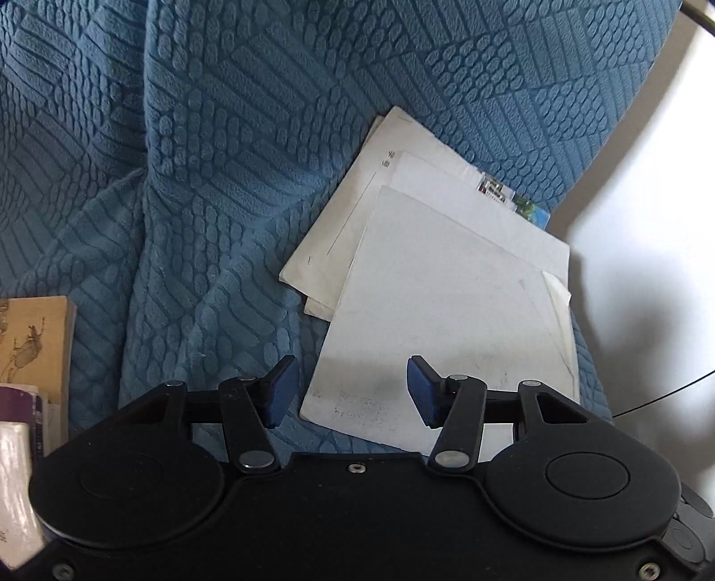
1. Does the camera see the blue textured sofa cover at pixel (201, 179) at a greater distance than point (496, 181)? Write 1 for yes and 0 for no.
0
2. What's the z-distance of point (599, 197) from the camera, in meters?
0.319 meters
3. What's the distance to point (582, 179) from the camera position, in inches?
13.3 inches
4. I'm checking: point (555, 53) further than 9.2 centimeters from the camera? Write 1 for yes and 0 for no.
1
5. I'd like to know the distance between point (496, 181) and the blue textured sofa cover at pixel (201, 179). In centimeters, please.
23.5 centimeters
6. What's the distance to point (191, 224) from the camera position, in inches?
7.5 inches
